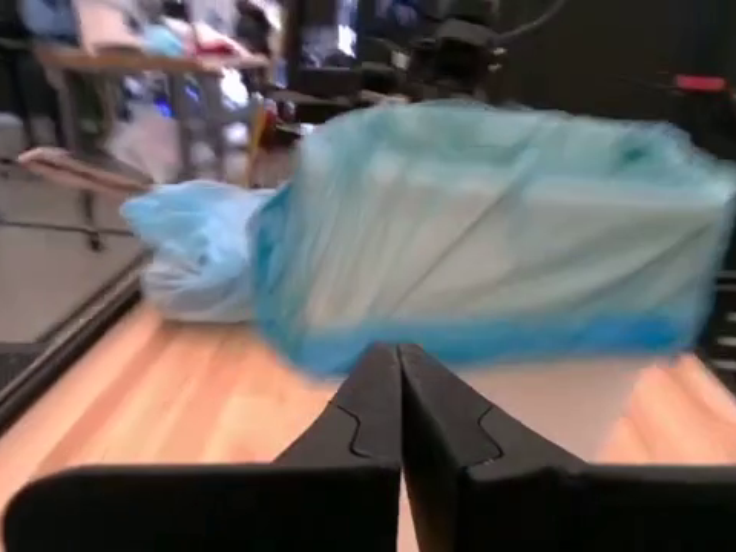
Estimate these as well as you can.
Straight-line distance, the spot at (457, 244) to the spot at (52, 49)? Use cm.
I'd say 285.6 centimeters.
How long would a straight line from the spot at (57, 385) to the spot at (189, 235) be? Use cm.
They're about 21.4 centimeters apart.
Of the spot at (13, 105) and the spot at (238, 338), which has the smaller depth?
I'd say the spot at (238, 338).
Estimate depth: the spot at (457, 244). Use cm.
It's 18.4 centimeters away.
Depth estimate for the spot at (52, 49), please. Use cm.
Maybe 232.9 centimeters.
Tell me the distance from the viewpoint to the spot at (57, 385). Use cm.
It's roughly 47.4 centimeters from the lens.
